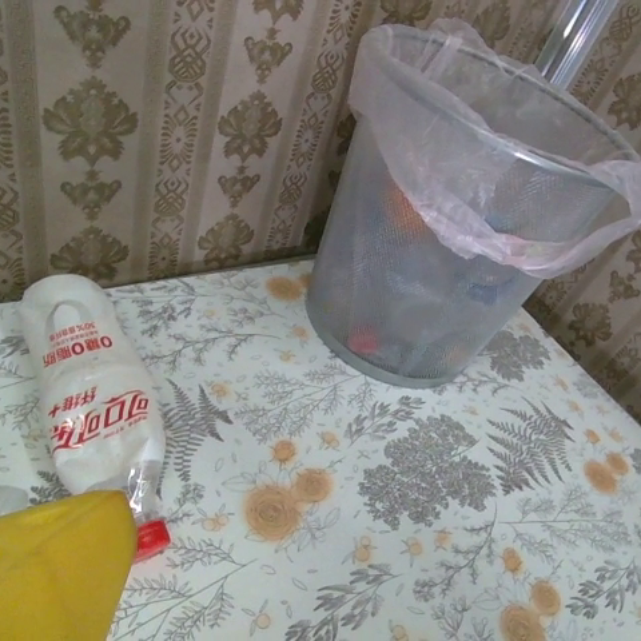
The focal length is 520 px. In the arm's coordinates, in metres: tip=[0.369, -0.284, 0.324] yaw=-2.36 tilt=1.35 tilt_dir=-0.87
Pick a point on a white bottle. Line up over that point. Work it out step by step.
White bottle: pixel (86, 394)
Going straight down, the gripper lands: below the image
Gap right in the image ≈ -0.134 m
Gap up in the image ≈ 0.200 m
Image right, in the arm's axes = (cos(yaw), sin(yaw)) = (cos(-2.36), sin(-2.36)) = (-0.710, -0.704)
Image up, in the arm's axes = (-sin(yaw), cos(yaw)) = (0.704, -0.710)
Move = gap right * image right + gap up * image up = -0.134 * (-0.710, -0.704) + 0.200 * (0.704, -0.710) = (0.236, -0.048) m
New position = tip + move = (0.369, -0.284) + (0.236, -0.048) = (0.605, -0.332) m
Length of the move = sqrt(0.236^2 + (-0.048)^2) = 0.241 m
Lined up before the move (within 0.02 m)? 0.241 >= 0.02, so no
